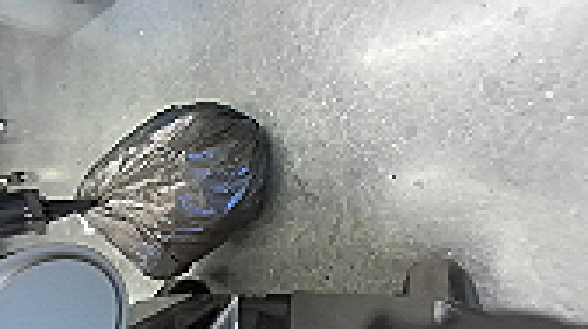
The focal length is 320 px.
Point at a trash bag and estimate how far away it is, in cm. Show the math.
Position in the image: (187, 194)
Opposite edges: (109, 241), (253, 123)
Span in pixels = sqrt((253 - 109)^2 + (241 - 123)^2) = 186 px
Physical span ≈ 31.9 cm
Depth = focal length * physical span / span in pixels = 320 * 31.9 / 186 = 54.9 cm
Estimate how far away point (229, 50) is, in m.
0.722
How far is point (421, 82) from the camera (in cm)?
50.3
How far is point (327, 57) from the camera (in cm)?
58.9
